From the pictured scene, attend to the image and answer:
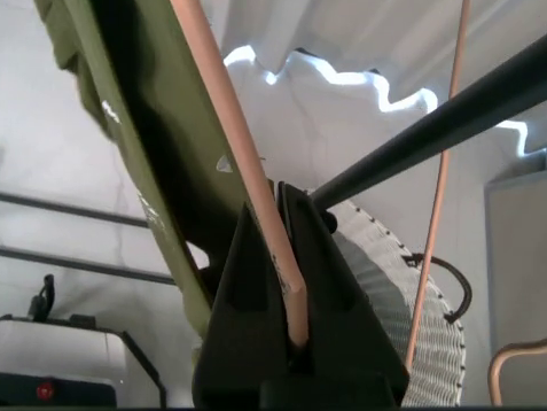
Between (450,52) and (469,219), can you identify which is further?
(469,219)

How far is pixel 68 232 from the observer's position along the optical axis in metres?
0.982

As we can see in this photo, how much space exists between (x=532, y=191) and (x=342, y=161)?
1.970 ft

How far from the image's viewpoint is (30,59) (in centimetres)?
105.4

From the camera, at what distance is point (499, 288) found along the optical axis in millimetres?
1242

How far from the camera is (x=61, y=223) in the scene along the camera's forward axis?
38.67 inches

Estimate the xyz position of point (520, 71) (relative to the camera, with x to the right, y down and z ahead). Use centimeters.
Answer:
(9.3, -5.0, 14.6)

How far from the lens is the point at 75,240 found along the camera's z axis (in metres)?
0.983

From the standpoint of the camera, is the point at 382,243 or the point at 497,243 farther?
the point at 497,243

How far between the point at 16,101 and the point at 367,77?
113.2cm

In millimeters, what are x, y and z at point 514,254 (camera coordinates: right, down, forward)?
(760, 155, 1229)

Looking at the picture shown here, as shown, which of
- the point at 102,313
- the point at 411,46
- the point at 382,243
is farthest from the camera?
the point at 411,46

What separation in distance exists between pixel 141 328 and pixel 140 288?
108 millimetres

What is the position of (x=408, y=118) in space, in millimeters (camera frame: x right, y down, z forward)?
(479, -309, 1360)

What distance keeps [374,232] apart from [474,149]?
0.887 metres

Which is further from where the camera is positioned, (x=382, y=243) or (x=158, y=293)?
(x=158, y=293)

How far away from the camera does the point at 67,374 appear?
706 millimetres

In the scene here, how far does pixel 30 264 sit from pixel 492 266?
4.656ft

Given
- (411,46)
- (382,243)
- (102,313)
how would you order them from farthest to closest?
(411,46), (102,313), (382,243)

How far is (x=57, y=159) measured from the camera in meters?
1.018

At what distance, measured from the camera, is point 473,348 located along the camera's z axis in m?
1.205

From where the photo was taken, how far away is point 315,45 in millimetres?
1226

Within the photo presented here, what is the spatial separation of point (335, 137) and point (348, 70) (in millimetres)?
235
